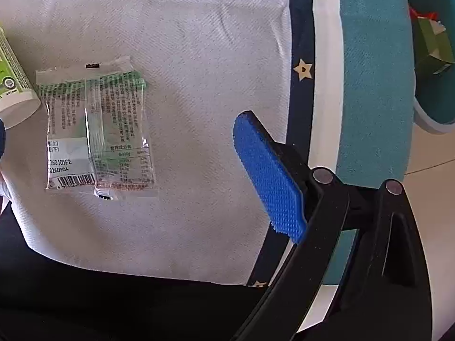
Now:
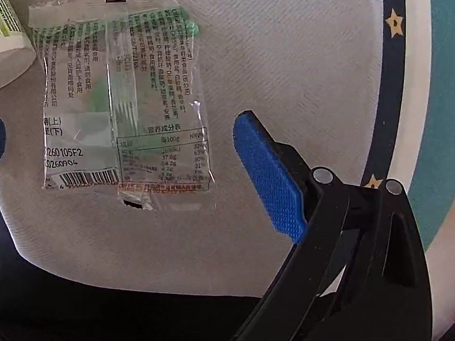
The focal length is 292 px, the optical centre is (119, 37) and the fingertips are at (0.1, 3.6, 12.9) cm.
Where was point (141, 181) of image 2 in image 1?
[108, 181]
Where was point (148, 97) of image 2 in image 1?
[110, 129]
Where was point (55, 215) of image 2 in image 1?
[55, 210]
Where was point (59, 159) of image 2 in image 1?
[57, 167]
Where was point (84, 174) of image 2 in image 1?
[73, 177]
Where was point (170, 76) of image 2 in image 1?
[125, 115]
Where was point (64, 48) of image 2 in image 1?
[59, 98]
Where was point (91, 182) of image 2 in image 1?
[78, 183]
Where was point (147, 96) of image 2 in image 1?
[110, 128]
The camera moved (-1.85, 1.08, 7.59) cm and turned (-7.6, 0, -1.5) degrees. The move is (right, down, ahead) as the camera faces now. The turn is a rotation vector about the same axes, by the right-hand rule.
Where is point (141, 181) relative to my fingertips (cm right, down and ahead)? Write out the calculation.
Match in image 1: (108, 181)
Lens distortion: too large to triangulate
Depth by eye ≈ 11.0 cm
Right of the camera ≈ 0.9 cm
Down from the camera ≈ 6.0 cm
Offset = (right, down, depth) - fingertips = (0.9, 6.0, 11.0) - (0.1, 3.6, 12.9) = (0.8, 2.4, -1.9) cm
Between the fingers? maybe
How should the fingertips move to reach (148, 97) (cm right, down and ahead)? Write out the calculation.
Match in image 1: (110, 129)
Lens distortion: small
Corrected for the turn = (110, 129) rotated by (7.6, 0, 1.5) degrees = (108, 88)
Shift in x = 108 - 148 = -40 px
Pixels from centre = 108 - 119 = -11 px
Depth = (focal length · move right - pixels from centre · move ahead) / shift = (292 · (-1.85) - (-11) · 7.59) / (-40) = (-540.2 - (-83.49)) / (-40) = -456.71 / (-40) = 11.4 cm
Right of the camera = (x - centre x) · depth / focal length = (148 - 119) · 11.4 / 292 = 1.1 cm
Down from the camera = (y - centre y) · depth / focal length = (97 - 37) · 11.4 / 292 = 2.3 cm
Offset = (right, down, depth) - fingertips = (1.1, 2.3, 11.4) - (0.1, 3.6, 12.9) = (1.0, -1.3, -1.5) cm
Between the fingers? maybe
